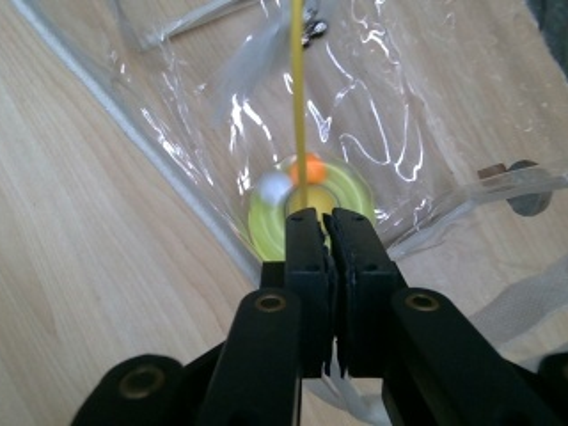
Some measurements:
Please compute the straight-line distance between pixel 389,125 and the thin yellow rod at 299,98. Use inches. Reply in plain English. About 3.1 inches.
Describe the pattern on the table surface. The surface has a pale, light-brown wood grain pattern.
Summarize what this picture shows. A black gripper is positioned over a clear plastic bag on a light wooden surface, with a yellow-green round object, small orange and white ball-like objects and a thin yellow rod in view.
Estimate depth: the thin yellow rod at 299,98. Use inches. Reply in plain English. Roughly 12.2 inches.
